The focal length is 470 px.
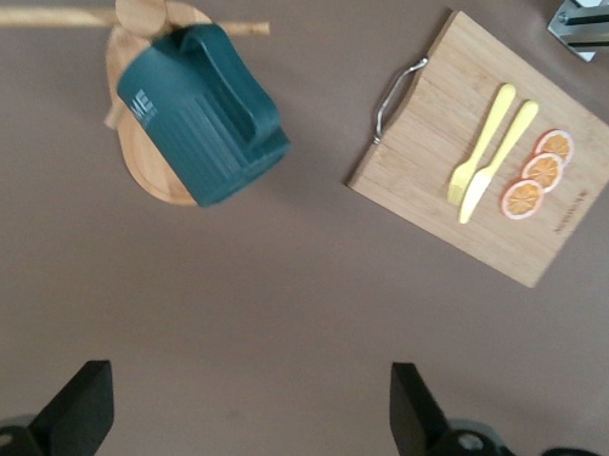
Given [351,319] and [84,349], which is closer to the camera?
[84,349]

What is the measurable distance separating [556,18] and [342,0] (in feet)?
0.899

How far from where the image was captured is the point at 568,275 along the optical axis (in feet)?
2.396

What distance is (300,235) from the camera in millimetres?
601

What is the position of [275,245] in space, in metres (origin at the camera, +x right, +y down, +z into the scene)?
(-0.038, 0.021, 0.597)

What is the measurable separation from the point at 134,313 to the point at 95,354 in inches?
2.96

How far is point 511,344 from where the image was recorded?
749 millimetres

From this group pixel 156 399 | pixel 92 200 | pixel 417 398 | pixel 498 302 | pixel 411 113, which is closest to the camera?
pixel 417 398

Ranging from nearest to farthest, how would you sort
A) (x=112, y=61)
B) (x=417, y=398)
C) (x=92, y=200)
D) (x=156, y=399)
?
1. (x=417, y=398)
2. (x=112, y=61)
3. (x=92, y=200)
4. (x=156, y=399)

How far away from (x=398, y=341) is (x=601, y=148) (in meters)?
0.383

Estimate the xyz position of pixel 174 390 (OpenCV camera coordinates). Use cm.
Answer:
(-17.6, 21.9, 63.2)

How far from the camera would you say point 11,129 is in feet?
1.568

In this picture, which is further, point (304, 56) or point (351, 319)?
point (351, 319)

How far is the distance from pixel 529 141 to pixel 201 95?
487 mm

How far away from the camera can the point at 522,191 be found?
0.636 metres

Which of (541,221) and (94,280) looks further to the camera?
(541,221)

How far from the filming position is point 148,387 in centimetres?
62.0

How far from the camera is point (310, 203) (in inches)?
23.21

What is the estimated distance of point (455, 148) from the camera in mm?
595

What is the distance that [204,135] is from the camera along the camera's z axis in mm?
284

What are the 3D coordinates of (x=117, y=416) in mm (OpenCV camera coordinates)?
(-251, 252, 623)

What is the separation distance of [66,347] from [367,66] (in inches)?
19.74

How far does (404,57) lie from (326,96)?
0.341 feet
